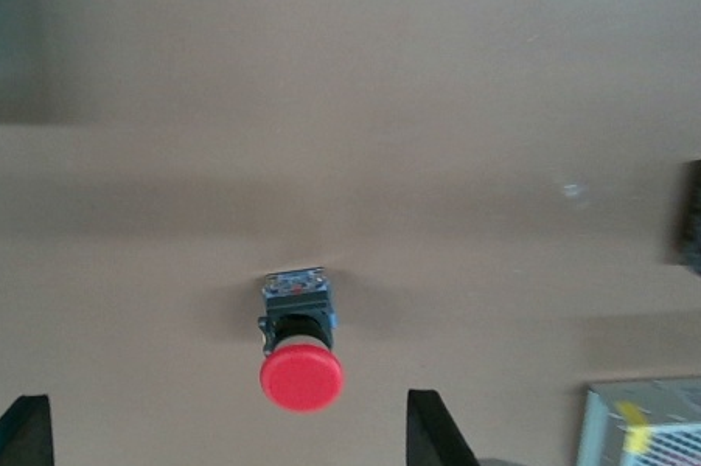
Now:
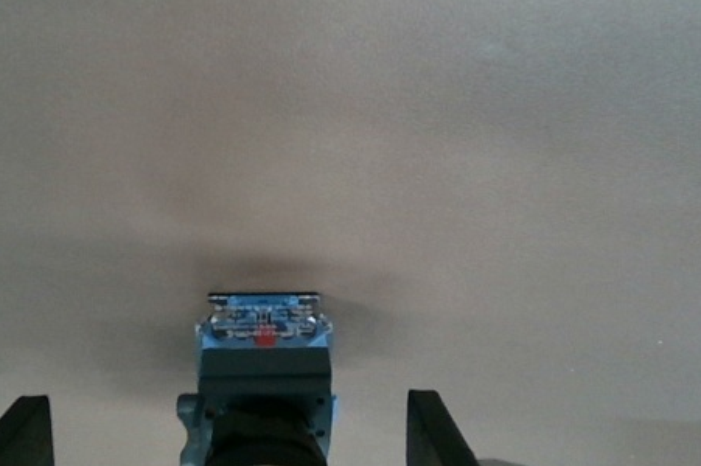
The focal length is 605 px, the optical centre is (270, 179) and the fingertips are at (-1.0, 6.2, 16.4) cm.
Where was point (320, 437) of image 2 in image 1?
[327, 332]
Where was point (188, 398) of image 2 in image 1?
[263, 318]
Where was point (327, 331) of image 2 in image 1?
[326, 283]
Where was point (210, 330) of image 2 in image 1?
[269, 290]
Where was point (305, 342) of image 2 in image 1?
[316, 289]
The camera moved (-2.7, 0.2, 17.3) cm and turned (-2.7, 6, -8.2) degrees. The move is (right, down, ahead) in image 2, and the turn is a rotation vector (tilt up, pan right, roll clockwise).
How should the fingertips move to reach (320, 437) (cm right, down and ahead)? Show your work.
In image 1: (327, 332)
Lens distortion: small
Without the rotation = (327, 332) rotated by (2.7, -6, 8.2) degrees = (243, 304)
Parallax in y = 304 - 437 = -133 px
Pixels from centre = 304 - 179 = 125 px
Depth = (focal length * move down - pixels from centre * move ahead) / parallax = (605 * 0.2 - 125 * 17.3) / (-133) = (121 - 2162.5) / (-133) = -2041.5 / (-133) = 15.3 cm
Right of the camera = (x - centre x) * depth / focal length = (320 - 270) * 15.3 / 605 = 1.3 cm
Down from the camera = (y - centre y) * depth / focal length = (437 - 179) * 15.3 / 605 = 6.5 cm
From the fingertips = (right, down, depth) - fingertips = (1.3, 6.5, 15.3) - (-1.0, 6.2, 16.4) = (2.3, 0.3, -1.1) cm
Between the fingers? maybe
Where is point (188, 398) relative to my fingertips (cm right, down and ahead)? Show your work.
In image 1: (263, 318)
Lens distortion: small
Without the rotation = (263, 318) rotated by (2.7, -6, 8.2) degrees = (182, 282)
Parallax in y = 282 - 398 = -116 px
Pixels from centre = 282 - 179 = 103 px
Depth = (focal length * move down - pixels from centre * move ahead) / parallax = (605 * 0.2 - 103 * 17.3) / (-116) = (121 - 1781.9) / (-116) = -1660.9 / (-116) = 14.3 cm
Right of the camera = (x - centre x) * depth / focal length = (188 - 270) * 14.3 / 605 = -1.9 cm
Down from the camera = (y - centre y) * depth / focal length = (398 - 179) * 14.3 / 605 = 5.2 cm
From the fingertips = (right, down, depth) - fingertips = (-1.9, 5.2, 14.3) - (-1.0, 6.2, 16.4) = (-0.9, -1.0, -2.1) cm
Between the fingers? maybe
